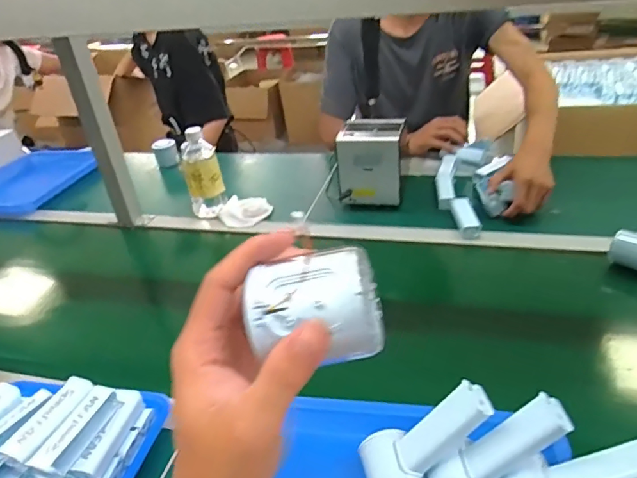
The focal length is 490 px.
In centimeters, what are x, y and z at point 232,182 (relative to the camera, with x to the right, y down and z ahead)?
(-24.0, -15.7, 137.6)

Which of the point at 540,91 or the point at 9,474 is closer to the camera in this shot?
the point at 9,474

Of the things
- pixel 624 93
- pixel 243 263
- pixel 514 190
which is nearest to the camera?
pixel 243 263

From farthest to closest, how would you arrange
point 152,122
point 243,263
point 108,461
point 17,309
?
point 152,122 > point 17,309 > point 108,461 > point 243,263

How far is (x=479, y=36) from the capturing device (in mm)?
1228

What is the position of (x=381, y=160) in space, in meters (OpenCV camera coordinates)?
(0.123, -0.151, 0.950)

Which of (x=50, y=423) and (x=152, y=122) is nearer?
(x=50, y=423)

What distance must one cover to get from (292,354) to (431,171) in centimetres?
98.6

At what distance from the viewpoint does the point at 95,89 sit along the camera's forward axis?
919 mm

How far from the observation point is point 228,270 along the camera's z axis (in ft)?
0.823

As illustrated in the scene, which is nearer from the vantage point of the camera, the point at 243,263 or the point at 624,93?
the point at 243,263

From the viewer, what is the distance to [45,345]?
63.58 inches

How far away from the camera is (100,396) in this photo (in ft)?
1.826

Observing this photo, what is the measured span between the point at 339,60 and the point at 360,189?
49.9cm

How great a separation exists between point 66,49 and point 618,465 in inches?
38.92

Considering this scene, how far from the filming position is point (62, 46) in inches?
34.14

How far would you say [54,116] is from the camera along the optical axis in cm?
211.3

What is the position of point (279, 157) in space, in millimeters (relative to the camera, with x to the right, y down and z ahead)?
(-109, -227, 1387)

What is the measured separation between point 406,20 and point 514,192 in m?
0.614

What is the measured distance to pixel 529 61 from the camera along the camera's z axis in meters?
1.094

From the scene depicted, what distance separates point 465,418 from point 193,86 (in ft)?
4.915

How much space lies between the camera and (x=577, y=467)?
0.448 meters

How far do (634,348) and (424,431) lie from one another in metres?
1.263
